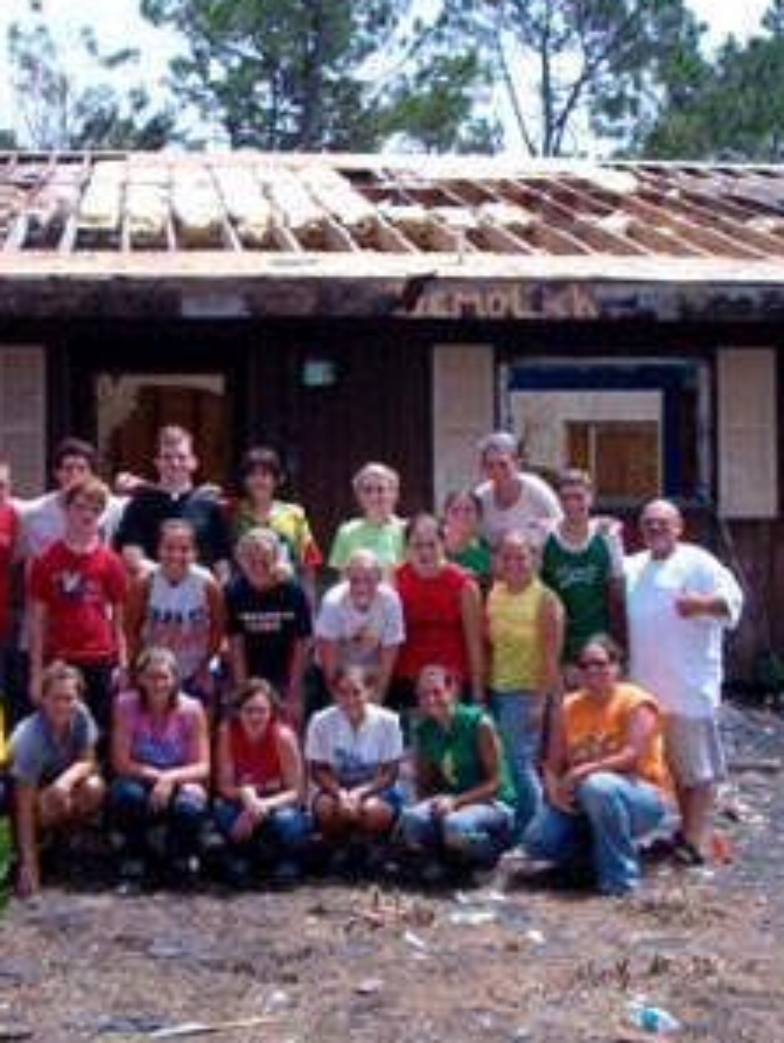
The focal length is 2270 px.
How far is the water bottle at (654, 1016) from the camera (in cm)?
715.2
